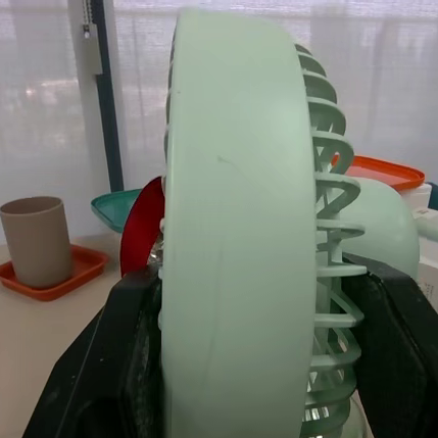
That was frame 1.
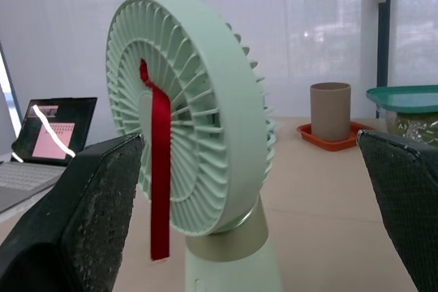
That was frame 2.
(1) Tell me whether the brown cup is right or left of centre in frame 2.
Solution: right
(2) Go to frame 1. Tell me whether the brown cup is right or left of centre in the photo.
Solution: left
